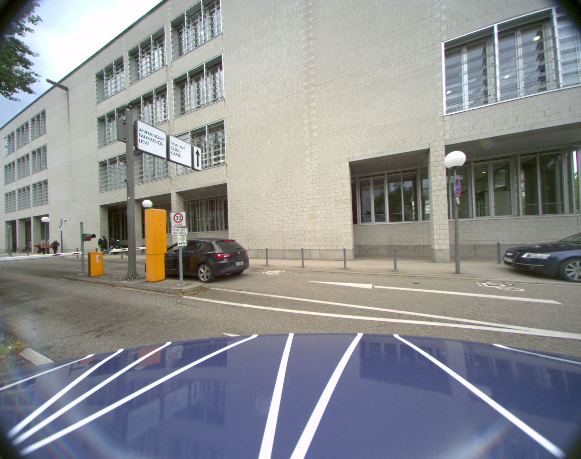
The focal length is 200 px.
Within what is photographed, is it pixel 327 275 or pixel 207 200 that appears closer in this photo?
pixel 327 275

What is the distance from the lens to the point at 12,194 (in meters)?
30.2

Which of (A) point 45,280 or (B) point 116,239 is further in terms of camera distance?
(B) point 116,239

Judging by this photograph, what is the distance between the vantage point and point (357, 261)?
11077 millimetres

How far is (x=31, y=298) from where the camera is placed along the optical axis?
5847mm

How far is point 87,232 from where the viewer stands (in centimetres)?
2039

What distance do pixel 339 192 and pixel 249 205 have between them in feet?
17.5

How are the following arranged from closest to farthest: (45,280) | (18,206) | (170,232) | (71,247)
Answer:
(170,232) < (45,280) < (71,247) < (18,206)

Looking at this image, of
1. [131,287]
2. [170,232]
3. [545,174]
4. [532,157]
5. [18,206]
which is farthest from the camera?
[18,206]

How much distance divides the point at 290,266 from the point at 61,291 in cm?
802

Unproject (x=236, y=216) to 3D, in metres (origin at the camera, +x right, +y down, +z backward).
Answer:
(-3.42, -0.93, -12.57)

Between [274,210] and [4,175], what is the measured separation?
156 ft

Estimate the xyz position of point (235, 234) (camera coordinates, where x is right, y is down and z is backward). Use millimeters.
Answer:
(-3478, 176, -12613)

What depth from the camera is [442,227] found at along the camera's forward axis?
821 centimetres

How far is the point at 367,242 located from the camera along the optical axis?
11.9 metres

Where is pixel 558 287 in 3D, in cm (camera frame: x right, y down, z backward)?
(739, 155, -566)

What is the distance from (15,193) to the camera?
96.6 feet

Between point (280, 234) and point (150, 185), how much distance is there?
12141mm

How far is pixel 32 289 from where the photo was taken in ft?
22.5

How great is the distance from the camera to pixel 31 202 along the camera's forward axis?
2786 centimetres

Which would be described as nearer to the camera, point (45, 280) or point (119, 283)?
point (119, 283)

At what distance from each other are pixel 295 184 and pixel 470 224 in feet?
29.5

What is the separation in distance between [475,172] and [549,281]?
9.09 meters
